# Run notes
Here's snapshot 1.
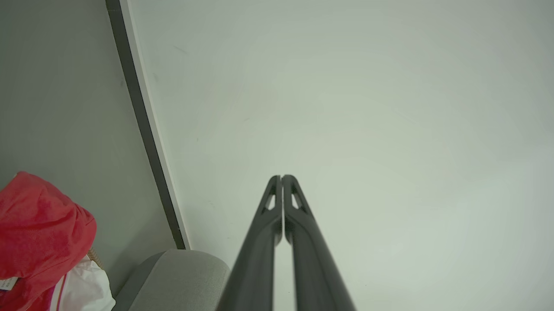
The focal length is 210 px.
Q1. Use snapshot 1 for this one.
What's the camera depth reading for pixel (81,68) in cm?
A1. 49.2

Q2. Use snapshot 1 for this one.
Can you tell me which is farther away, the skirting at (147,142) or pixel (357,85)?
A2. skirting at (147,142)

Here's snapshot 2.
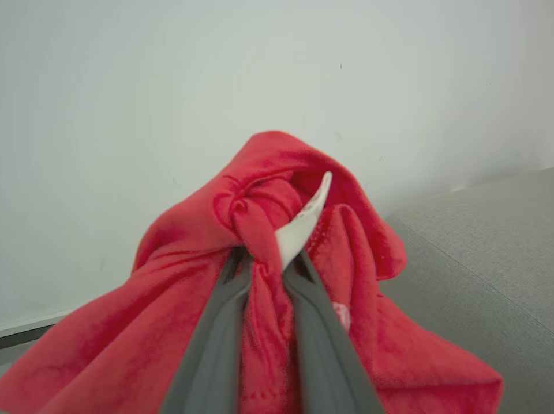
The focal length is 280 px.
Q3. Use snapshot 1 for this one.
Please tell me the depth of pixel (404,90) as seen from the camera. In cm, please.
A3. 64.3

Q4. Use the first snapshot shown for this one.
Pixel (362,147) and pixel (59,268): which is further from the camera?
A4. pixel (362,147)

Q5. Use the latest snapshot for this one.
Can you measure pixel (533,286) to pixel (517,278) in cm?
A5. 2.2

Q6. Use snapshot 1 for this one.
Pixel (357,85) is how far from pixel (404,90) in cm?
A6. 15.1

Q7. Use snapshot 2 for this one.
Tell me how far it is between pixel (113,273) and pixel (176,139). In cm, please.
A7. 38.0

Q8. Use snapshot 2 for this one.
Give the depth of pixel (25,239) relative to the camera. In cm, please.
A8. 55.2

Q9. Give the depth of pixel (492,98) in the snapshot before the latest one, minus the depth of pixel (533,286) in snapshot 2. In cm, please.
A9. 19.7

